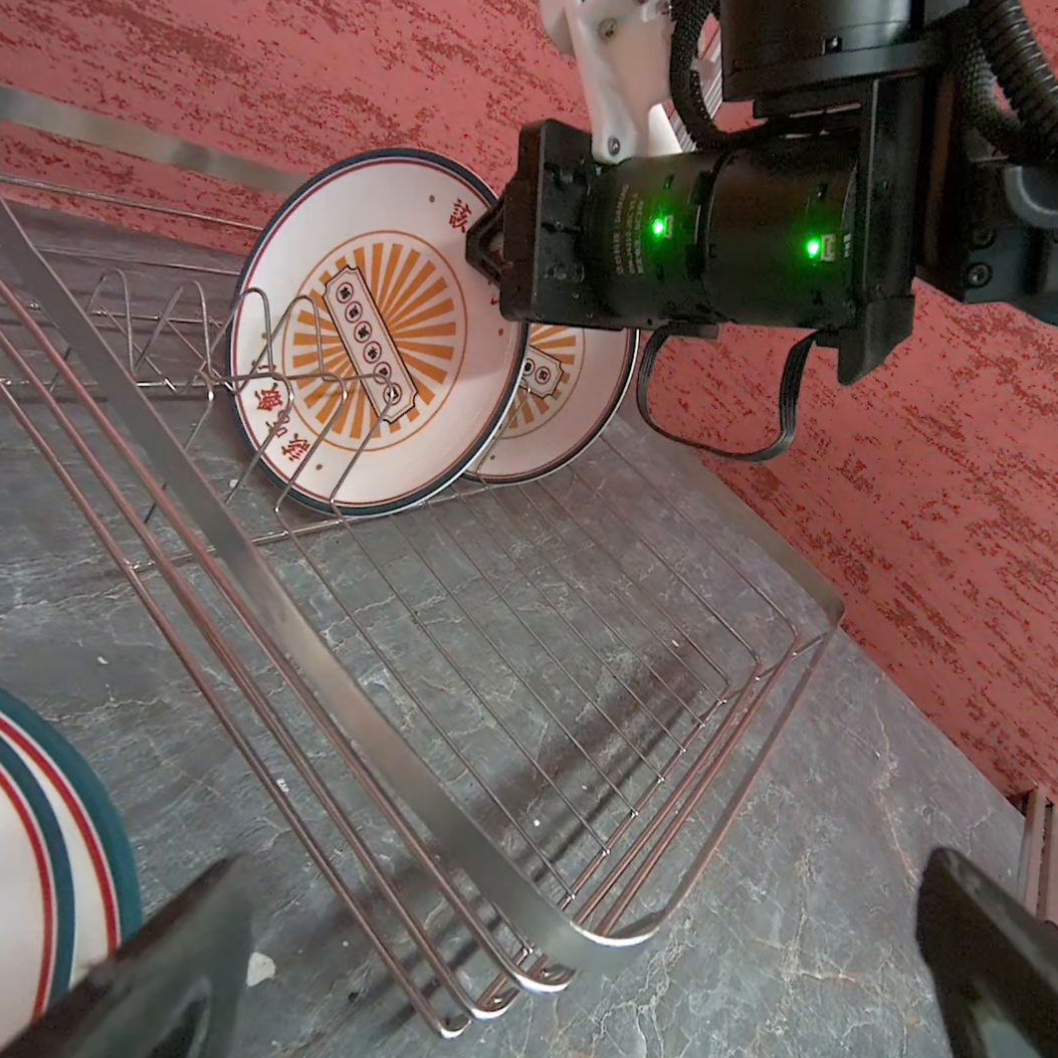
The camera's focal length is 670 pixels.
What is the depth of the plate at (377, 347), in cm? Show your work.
Physical size ≈ 17.8 cm
Edges: (329, 168), (415, 503)
Size in the image = sqrt((415 - 329)^2 + (503 - 168)^2) = 346 px
Depth = focal length * physical size / size in the image = 670 * 17.8 / 346 = 34.5 cm
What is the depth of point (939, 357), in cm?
68.9
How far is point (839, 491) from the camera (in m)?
0.756
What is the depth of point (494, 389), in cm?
32.7
